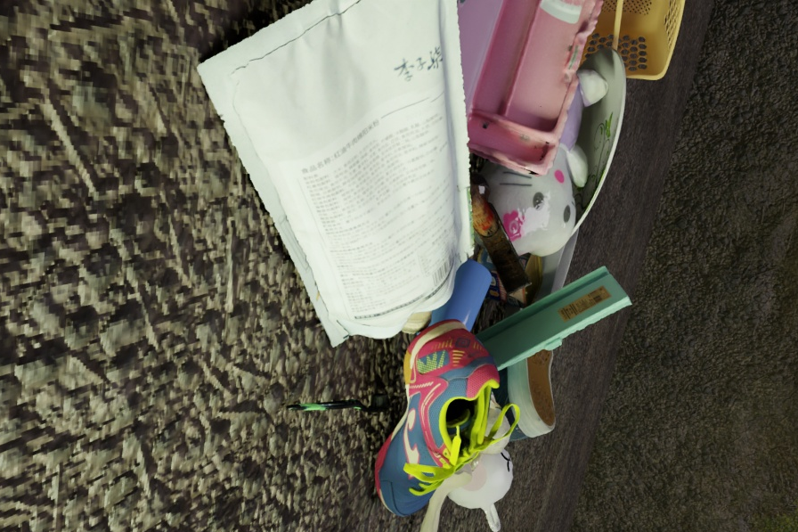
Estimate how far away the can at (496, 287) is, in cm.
93.4
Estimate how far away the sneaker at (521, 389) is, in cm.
102.7
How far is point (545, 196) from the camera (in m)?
0.773
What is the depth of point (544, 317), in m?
0.891
